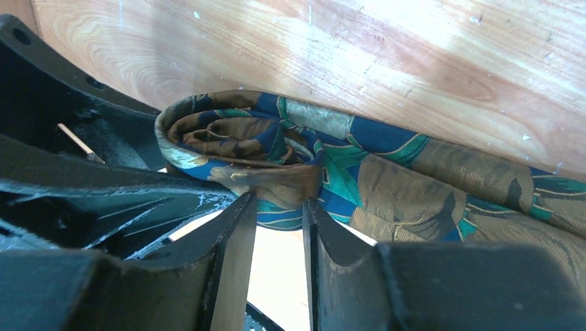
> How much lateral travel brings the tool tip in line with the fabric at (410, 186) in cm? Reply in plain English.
Maybe 6.2 cm to the right.
